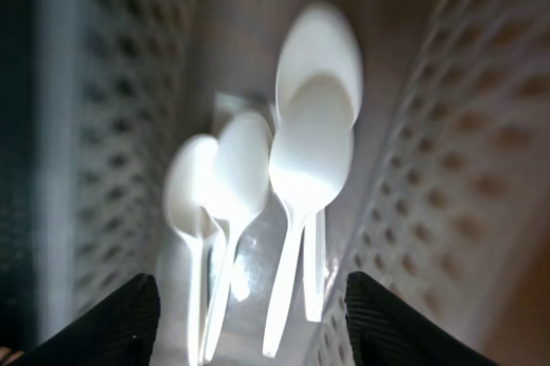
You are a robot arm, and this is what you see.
Give the distance from the end effector fingertips to the white spoon handle @ (x=283, y=287). A rough figure will do. Write numbers in words.
one hundred seventeen millimetres

Still short of the white utensil @ (x=235, y=200) after the jaws advance 140 millimetres straight ahead? Yes or no?
no

What's the lateral misalignment of the white utensil @ (x=235, y=200) relative to the jaws? A rough figure will do. Write numbers in words.
five millimetres to the left

